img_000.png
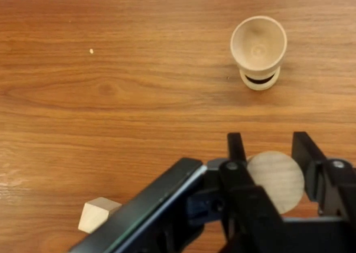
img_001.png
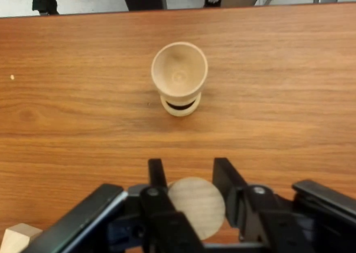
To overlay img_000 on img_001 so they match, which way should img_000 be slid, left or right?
Left.
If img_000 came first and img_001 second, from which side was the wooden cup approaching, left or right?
Right.
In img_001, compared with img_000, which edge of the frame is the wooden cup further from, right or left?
Right.
